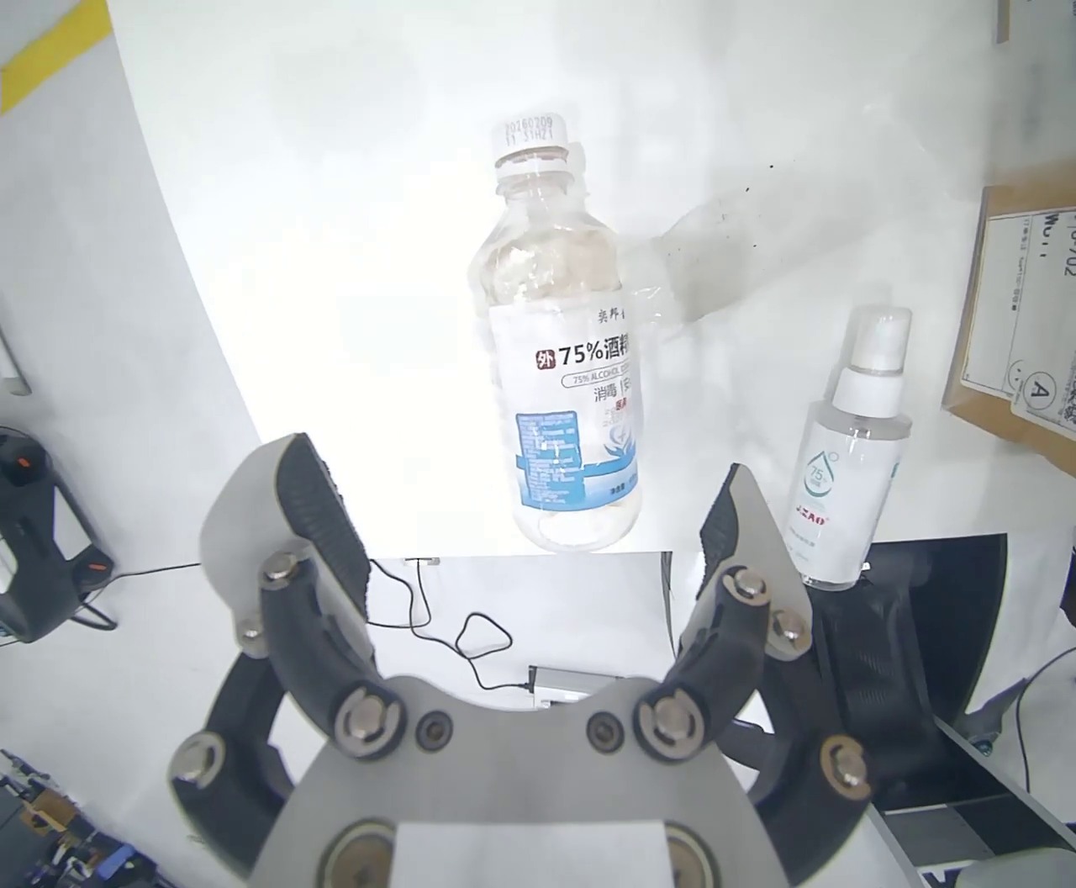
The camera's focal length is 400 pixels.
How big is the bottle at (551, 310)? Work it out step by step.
Physical span: about 17.7 cm
Edges: (517, 119), (595, 548)
Span in the image = sqrt((595 - 517)^2 + (548 - 119)^2) = 436 px
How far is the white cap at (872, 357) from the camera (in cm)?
17.8
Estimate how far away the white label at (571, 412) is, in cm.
16.7
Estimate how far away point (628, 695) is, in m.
0.063
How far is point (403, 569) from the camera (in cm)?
112.9
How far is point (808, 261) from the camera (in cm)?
17.9
